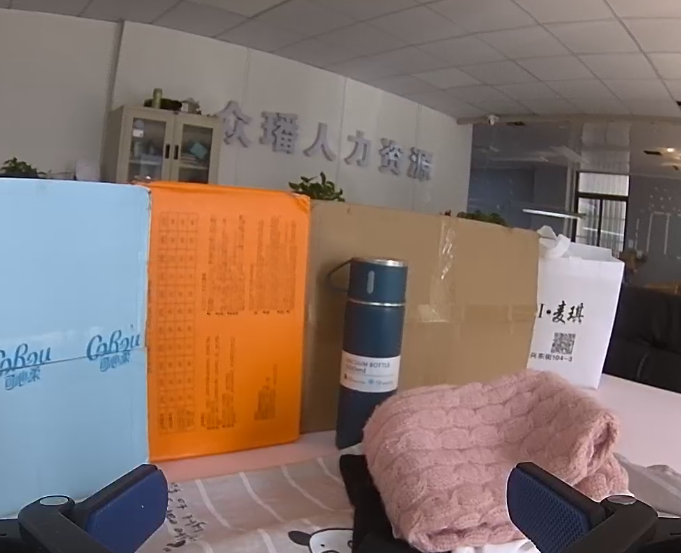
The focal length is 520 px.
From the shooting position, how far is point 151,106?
3.628 meters

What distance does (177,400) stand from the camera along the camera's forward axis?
0.505m

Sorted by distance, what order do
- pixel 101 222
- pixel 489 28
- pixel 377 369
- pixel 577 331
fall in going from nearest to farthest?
pixel 101 222 < pixel 377 369 < pixel 577 331 < pixel 489 28

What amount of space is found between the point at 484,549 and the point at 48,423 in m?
0.352

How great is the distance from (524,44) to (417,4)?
3.195 ft

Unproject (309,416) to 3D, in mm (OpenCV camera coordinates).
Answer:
(-37, 163, 600)

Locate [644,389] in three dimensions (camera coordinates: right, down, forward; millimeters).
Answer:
(624, 213, 927)

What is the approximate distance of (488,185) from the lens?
21.346 ft

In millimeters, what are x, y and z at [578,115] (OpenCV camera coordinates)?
(2655, -1886, 5329)

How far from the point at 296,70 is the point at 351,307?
4.585 meters

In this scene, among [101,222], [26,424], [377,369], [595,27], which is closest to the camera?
[26,424]

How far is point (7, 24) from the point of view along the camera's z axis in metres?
3.003

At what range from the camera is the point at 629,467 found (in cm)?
41.0

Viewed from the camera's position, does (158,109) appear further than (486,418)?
Yes

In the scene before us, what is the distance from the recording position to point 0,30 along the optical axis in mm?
2976

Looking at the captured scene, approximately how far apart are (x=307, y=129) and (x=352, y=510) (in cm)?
470.9

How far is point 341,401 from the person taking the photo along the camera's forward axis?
0.574 meters

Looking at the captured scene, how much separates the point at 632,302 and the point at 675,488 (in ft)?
5.346

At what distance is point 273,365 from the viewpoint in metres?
0.564

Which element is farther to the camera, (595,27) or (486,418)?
(595,27)

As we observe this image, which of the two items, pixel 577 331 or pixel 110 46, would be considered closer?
pixel 577 331

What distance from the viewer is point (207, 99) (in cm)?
415.0

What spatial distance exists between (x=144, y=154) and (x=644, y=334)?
10.862ft
